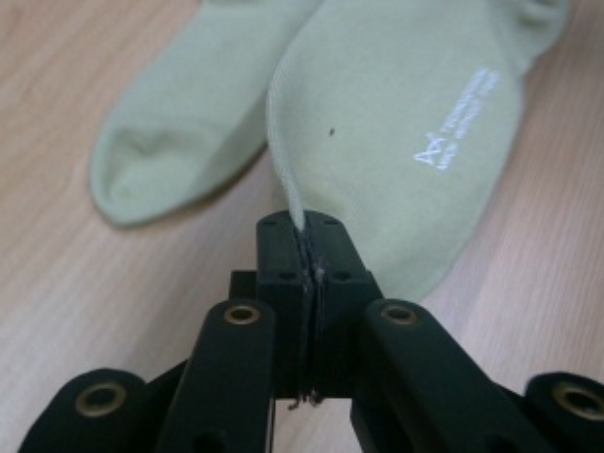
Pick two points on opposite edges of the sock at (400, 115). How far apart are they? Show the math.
Actual size ≈ 8.0 cm
Opposite edges: (280, 63), (502, 159)
Apparent size = √((502 - 280)² + (159 - 63)²) = 242 px
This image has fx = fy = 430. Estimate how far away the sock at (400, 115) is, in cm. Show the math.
Depth = focal length · actual size / apparent size = 430 · 8.0 / 242 = 14.2 cm
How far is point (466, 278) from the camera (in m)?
0.178
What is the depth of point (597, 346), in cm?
17.1
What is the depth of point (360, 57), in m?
0.145
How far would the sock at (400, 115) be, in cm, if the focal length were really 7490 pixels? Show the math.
Depth = focal length · actual size / apparent size = 7490 · 8.0 / 242 = 247.6 cm
